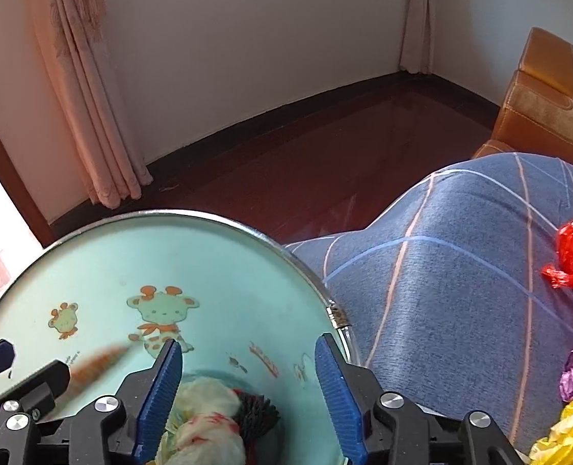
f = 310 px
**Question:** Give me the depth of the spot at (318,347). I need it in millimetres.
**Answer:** Approx. 112 millimetres.

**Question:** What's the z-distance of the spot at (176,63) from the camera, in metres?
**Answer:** Approx. 0.926 metres.

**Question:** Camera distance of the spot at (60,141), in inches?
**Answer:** Approx. 29.2 inches.

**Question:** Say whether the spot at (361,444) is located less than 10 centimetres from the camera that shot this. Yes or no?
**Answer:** Yes.

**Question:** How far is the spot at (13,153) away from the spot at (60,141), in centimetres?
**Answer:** Approx. 15.8 centimetres.

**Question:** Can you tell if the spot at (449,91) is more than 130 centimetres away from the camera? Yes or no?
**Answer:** Yes.

